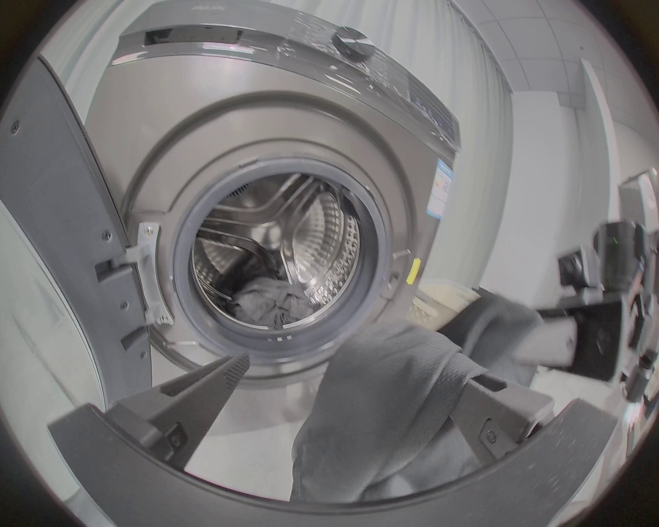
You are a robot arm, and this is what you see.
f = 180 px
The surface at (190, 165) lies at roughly 14.1 centimeters from the camera.
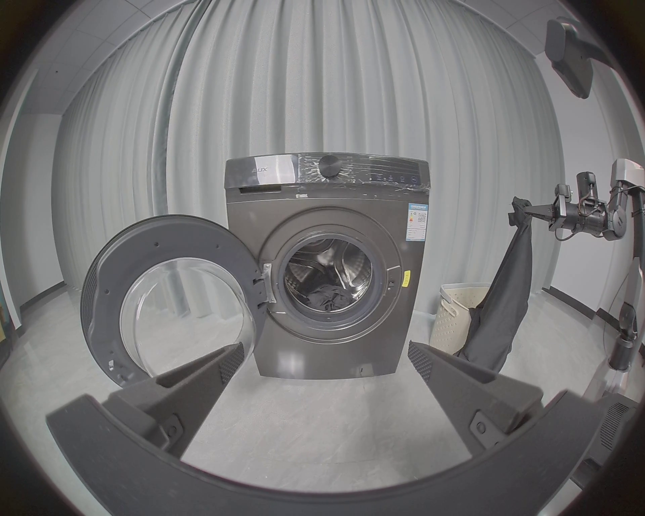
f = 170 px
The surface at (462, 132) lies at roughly 72.2 centimeters from the camera.
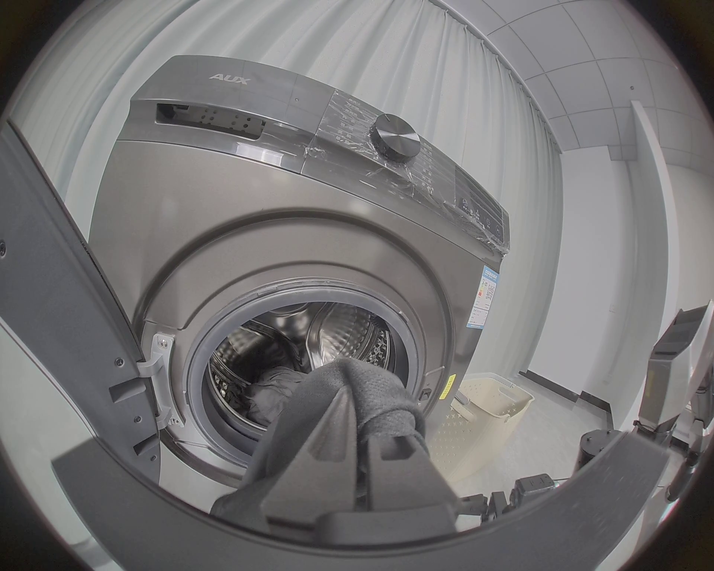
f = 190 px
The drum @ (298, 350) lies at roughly 50.5 centimeters from the camera.
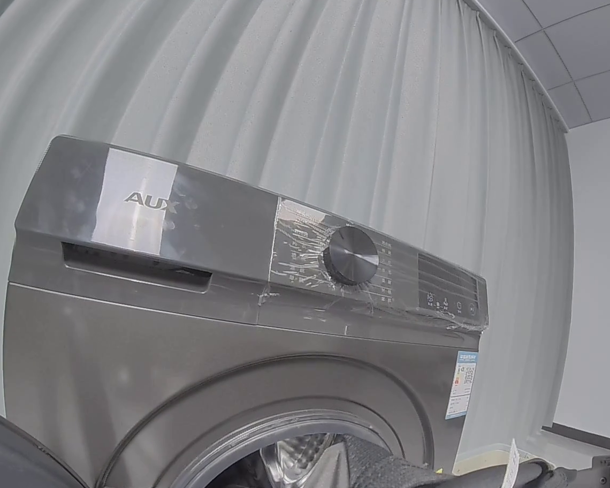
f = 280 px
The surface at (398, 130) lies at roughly 98.2 centimeters from the camera.
